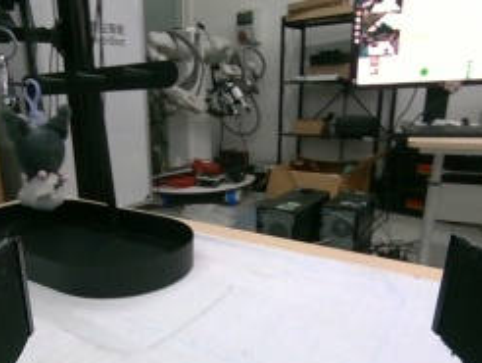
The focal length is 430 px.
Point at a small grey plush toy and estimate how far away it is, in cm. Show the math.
Position in the image: (38, 140)
Endpoints: (36, 126), (41, 208)
Size in the image = sqrt((41 - 36)^2 + (208 - 126)^2) = 82 px
Real size ≈ 10.0 cm
Distance = focal length * real size / size in the image = 430 * 10.0 / 82 = 52.4 cm
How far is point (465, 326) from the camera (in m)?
0.087
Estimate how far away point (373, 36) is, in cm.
150.9
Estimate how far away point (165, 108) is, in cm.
317.0
